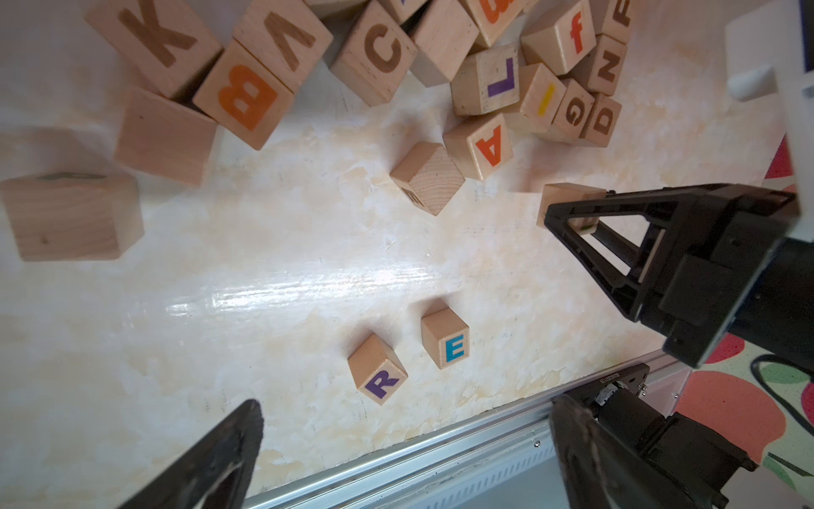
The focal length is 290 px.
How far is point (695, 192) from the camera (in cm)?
12.1
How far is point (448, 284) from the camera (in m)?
0.239
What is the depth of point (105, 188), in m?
0.113
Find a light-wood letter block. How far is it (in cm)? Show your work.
Location: (377, 370)
Endpoints: (356, 350), (395, 389)
Span in pixels = √((395 - 356)² + (389 - 350)²) = 55 px
Physical span ≈ 4.0 cm
Distance from the camera = focal length × physical span / span in pixels = 290 × 4.0 / 55 = 21.1 cm
